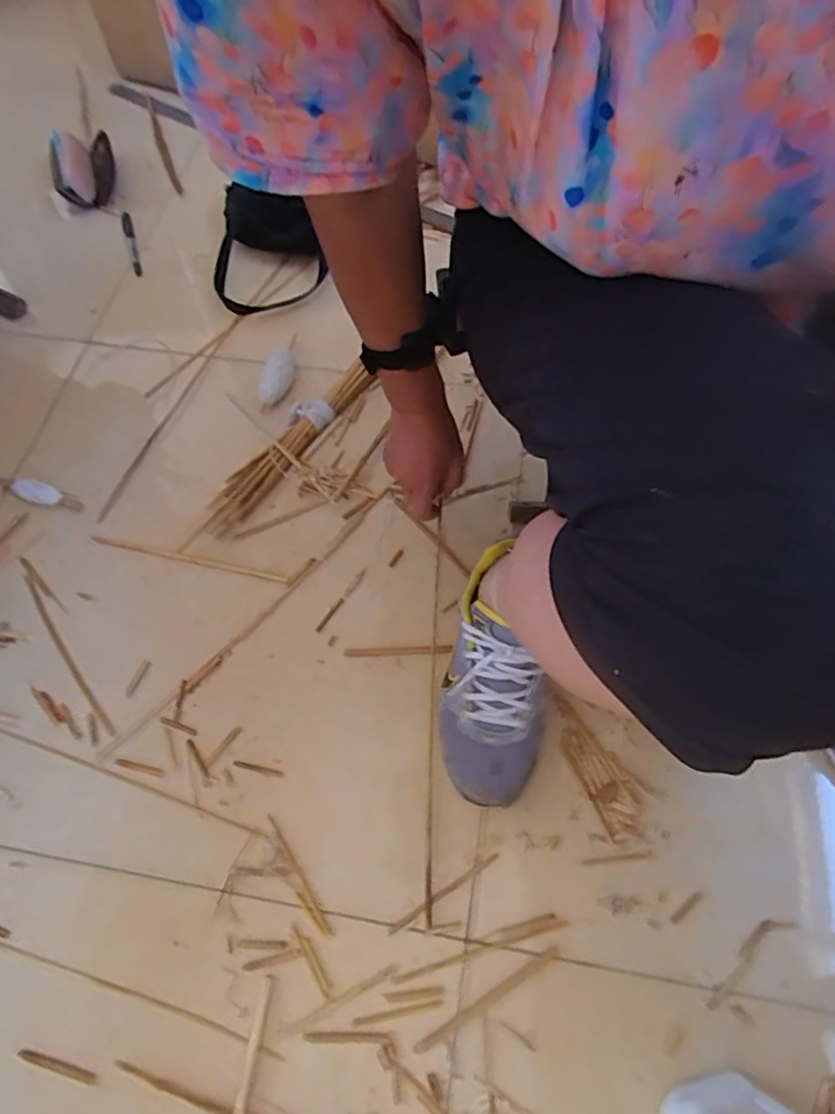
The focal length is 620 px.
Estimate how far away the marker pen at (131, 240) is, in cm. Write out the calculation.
Edge pixels: (123, 211), (139, 277)
Actual span across the view ≈ 10.0 cm
Span in the image = sqrt((139 - 123)^2 + (277 - 211)^2) = 68 px
Depth = focal length * actual span / span in the image = 620 * 10.0 / 68 = 91.2 cm
